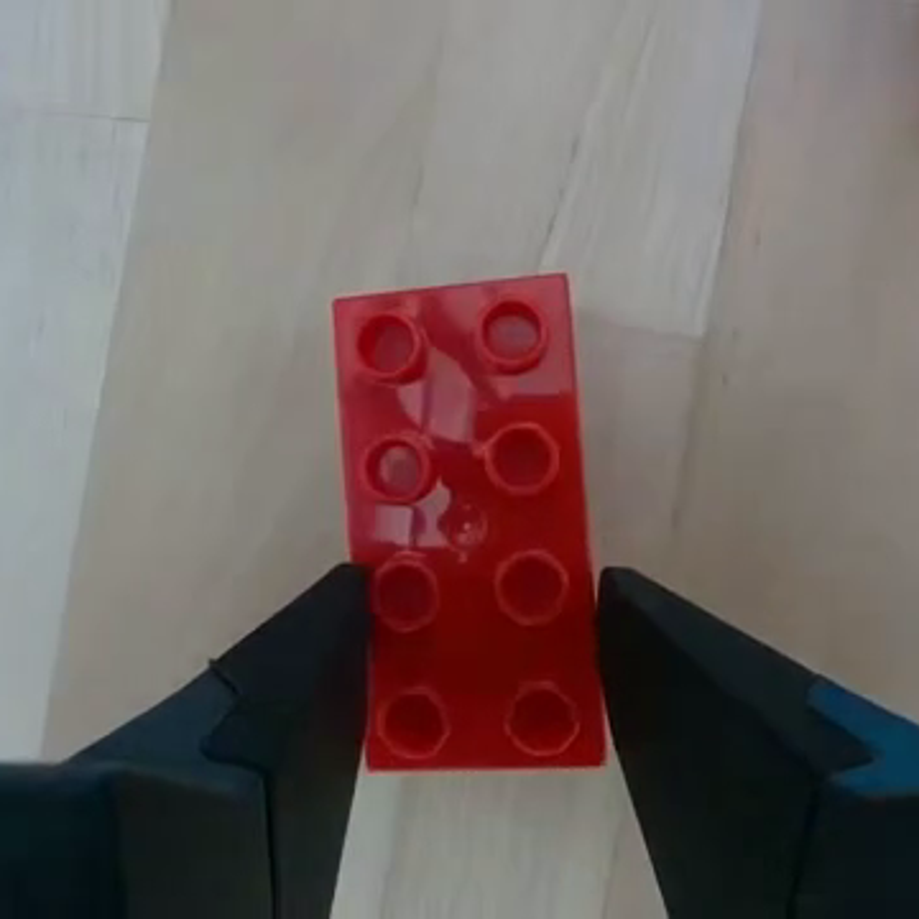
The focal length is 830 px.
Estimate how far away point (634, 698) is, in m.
0.089
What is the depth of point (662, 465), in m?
0.103
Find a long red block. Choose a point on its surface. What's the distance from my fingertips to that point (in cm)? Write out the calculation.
Where the fingertips would meet: at (479, 612), depth ≈ 11.0 cm
Long red block: at (465, 511), depth ≈ 9.6 cm
Ahead = object depth − fingertip depth = 9.6 − 11.0 = -1.4 cm
Right of the fingertips ≈ -0.3 cm
Down from the fingertips ≈ -1.4 cm
Straight-line distance = √(ahead² + right² + down²) = √((-1.4)² + (-0.3)² + (-1.4)²) = 2.0 cm
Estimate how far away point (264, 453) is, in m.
0.109
